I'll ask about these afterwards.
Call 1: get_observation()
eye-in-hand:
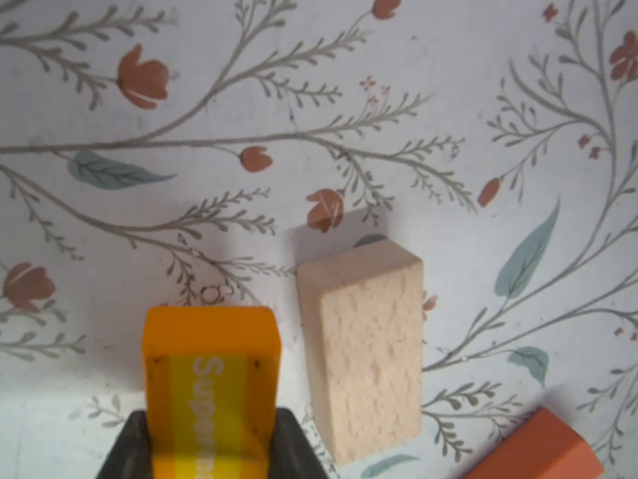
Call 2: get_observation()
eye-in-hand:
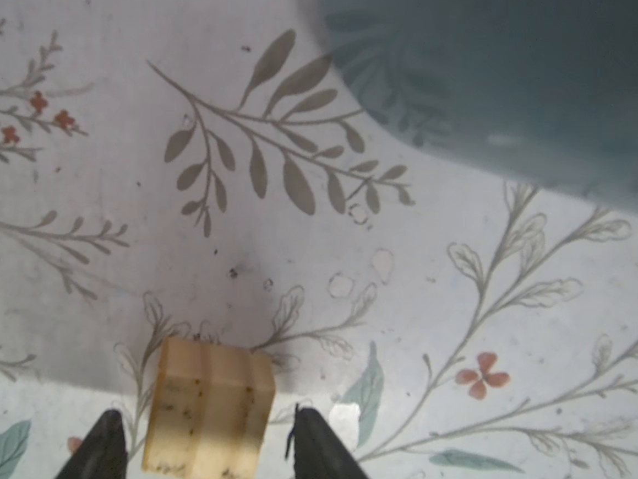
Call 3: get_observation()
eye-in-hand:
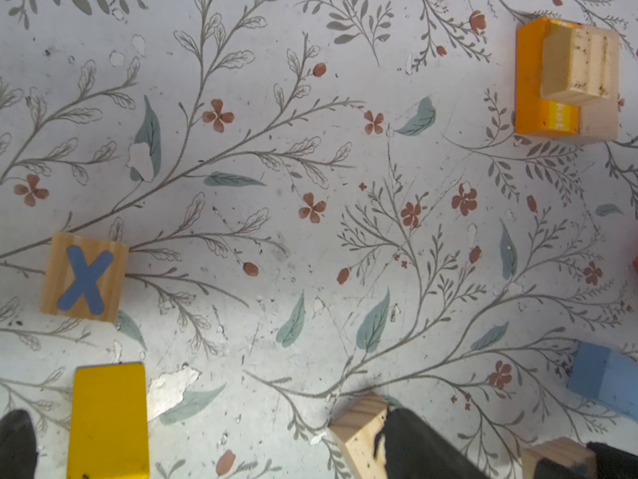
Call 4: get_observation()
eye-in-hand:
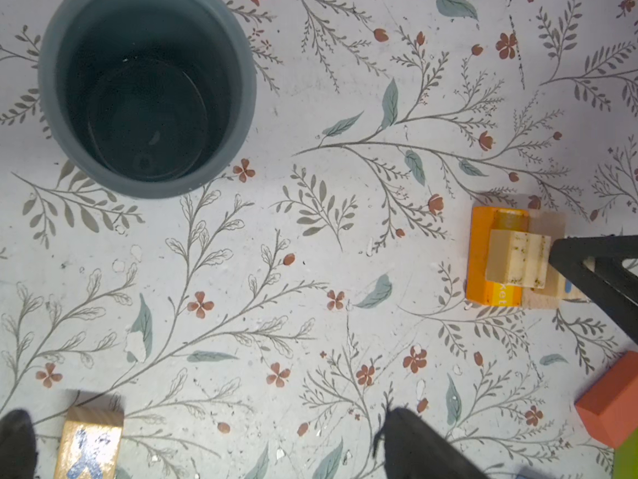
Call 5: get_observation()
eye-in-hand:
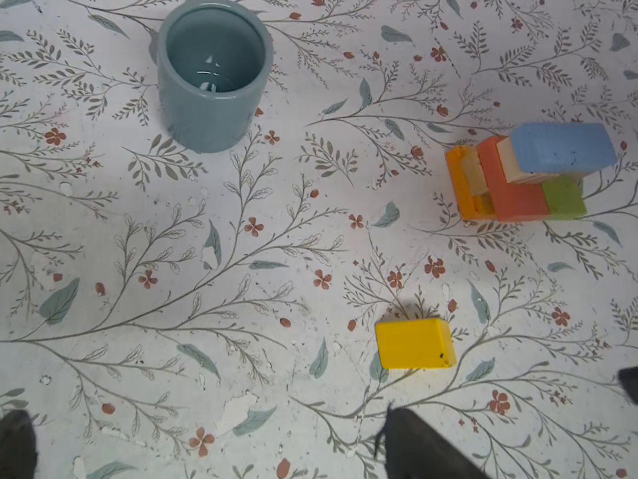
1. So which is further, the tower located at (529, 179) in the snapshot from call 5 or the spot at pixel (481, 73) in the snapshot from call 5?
spot at pixel (481, 73) in the snapshot from call 5
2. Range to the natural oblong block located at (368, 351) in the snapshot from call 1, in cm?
10.9
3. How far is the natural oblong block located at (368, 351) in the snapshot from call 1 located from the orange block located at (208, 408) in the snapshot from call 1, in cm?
4.8
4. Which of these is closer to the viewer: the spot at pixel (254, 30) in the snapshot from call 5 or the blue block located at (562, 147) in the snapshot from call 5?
spot at pixel (254, 30) in the snapshot from call 5
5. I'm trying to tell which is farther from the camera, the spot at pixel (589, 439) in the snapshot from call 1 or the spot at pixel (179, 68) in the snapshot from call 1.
spot at pixel (589, 439) in the snapshot from call 1
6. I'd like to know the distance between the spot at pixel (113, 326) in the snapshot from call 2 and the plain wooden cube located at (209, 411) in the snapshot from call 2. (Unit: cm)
3.3
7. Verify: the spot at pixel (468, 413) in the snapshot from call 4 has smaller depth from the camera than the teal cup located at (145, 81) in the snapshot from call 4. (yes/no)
no
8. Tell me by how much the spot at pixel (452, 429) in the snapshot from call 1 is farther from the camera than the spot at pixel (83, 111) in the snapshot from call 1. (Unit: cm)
9.8
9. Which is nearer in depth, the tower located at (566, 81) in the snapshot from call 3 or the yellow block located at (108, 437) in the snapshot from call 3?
yellow block
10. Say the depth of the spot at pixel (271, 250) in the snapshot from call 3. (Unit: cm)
18.2
